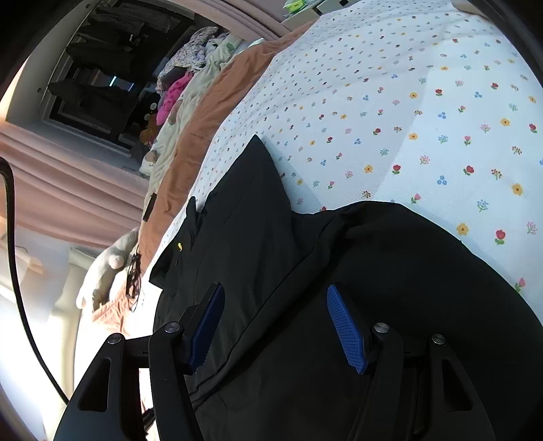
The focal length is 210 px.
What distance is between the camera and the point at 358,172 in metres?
0.155

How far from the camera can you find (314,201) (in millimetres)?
185

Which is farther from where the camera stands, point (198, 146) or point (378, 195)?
point (198, 146)

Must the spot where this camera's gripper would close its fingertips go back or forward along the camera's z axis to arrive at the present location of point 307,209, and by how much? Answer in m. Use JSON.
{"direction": "forward", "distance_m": 0.060}

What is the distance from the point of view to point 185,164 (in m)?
0.512

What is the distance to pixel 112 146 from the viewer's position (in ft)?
5.256

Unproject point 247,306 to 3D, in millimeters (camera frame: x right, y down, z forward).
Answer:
(-24, 67, 185)

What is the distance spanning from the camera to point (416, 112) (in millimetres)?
117

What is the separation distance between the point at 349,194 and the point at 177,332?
0.487 feet

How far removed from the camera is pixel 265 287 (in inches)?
6.85

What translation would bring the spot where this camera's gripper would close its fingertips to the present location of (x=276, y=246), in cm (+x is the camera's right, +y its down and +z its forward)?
(0.2, -2.5, 5.2)

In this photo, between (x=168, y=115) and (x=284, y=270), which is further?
(x=168, y=115)

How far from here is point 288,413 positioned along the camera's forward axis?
0.112 metres

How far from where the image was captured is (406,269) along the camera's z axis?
9.9 cm

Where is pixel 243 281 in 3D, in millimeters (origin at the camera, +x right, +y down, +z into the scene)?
(-29, 47, 203)

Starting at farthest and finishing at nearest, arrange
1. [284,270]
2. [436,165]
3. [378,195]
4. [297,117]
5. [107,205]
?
[107,205] > [297,117] > [284,270] > [378,195] > [436,165]

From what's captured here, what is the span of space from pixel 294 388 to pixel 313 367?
0.080 ft

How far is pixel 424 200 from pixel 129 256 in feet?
4.179

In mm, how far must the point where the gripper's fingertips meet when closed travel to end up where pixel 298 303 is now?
30

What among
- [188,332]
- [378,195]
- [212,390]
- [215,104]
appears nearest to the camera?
[188,332]

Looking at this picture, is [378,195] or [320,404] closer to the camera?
[320,404]

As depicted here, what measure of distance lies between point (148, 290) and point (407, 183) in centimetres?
74.6

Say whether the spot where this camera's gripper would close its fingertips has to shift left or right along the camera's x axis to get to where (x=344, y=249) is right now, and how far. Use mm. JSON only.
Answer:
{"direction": "right", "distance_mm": 46}

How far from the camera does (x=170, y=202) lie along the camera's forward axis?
1.812 ft

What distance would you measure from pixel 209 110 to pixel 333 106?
0.415 metres

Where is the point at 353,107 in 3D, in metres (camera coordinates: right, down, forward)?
(0.083, -0.130, 0.176)

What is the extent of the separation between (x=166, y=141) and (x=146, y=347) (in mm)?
1475
